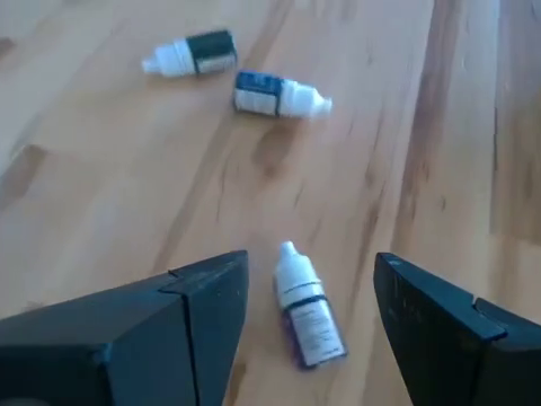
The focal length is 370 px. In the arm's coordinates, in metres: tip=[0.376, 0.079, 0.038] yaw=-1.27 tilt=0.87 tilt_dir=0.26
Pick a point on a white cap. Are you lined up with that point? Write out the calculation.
White cap: pixel (299, 283)
Going straight down, the gripper lands at: (307, 292)
Gap right in the image ≈ -0.003 m
Gap up in the image ≈ 0.003 m
Image right, in the arm's axes = (cos(yaw), sin(yaw)) = (cos(-1.27), sin(-1.27)) = (0.296, -0.955)
Image up, in the arm's axes = (-sin(yaw), cos(yaw)) = (0.955, 0.296)
Move = gap right * image right + gap up * image up = -0.003 * (0.296, -0.955) + 0.003 * (0.955, 0.296) = (0.002, 0.004) m
New position = tip + move = (0.376, 0.079) + (0.002, 0.004) = (0.378, 0.083) m
Distance to move = sqrt(0.002^2 + 0.004^2) = 0.004 m
Lined up (within 0.02 m)? 0.004 < 0.02, so yes
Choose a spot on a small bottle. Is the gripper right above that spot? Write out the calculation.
Small bottle: pixel (311, 327)
Going straight down, the gripper lands at: (307, 292)
Gap right in the image ≈ 0.001 m
Gap up in the image ≈ -0.013 m
Image right, in the arm's axes = (cos(yaw), sin(yaw)) = (cos(-1.27), sin(-1.27)) = (0.296, -0.955)
Image up, in the arm's axes = (-sin(yaw), cos(yaw)) = (0.955, 0.296)
Move = gap right * image right + gap up * image up = 0.001 * (0.296, -0.955) + (-0.013) * (0.955, 0.296) = (-0.012, -0.005) m
New position = tip + move = (0.376, 0.079) + (-0.012, -0.005) = (0.364, 0.074) m
Distance to move = sqrt((-0.012)^2 + (-0.005)^2) = 0.013 m
Lined up (within 0.02 m)? 0.013 < 0.02, so yes
